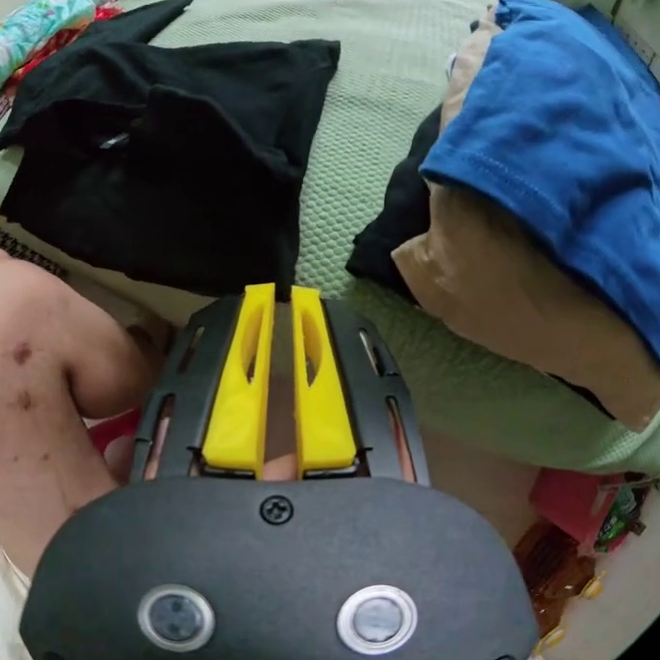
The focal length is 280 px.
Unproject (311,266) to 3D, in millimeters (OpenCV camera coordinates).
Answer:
(-14, -51, 223)

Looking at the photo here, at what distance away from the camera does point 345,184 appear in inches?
8.88

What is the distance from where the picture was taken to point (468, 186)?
120 mm

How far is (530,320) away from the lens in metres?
0.155

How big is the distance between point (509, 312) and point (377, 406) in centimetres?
12.9

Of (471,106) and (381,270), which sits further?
(381,270)

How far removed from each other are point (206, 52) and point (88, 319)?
401 mm

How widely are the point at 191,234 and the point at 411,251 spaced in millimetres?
193

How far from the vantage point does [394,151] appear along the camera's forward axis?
23.3 cm

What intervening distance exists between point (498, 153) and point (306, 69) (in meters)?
0.257

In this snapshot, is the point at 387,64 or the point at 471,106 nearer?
the point at 471,106

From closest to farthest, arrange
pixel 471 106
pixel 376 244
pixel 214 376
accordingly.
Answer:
pixel 214 376, pixel 471 106, pixel 376 244

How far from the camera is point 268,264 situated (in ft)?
0.728

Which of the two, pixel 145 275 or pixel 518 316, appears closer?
pixel 518 316

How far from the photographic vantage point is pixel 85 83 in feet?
0.659

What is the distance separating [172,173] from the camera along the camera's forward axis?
21.8 centimetres

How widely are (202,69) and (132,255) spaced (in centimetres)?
27.8

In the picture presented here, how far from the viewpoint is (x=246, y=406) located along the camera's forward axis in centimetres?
7.1

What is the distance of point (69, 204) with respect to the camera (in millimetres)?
228

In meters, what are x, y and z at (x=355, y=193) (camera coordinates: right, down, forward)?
(0.025, -0.117, 0.224)

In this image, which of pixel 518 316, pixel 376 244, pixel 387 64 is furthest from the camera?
pixel 387 64

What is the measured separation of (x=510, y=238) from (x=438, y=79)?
0.276 metres

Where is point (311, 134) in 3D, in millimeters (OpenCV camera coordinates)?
(-12, -186, 224)
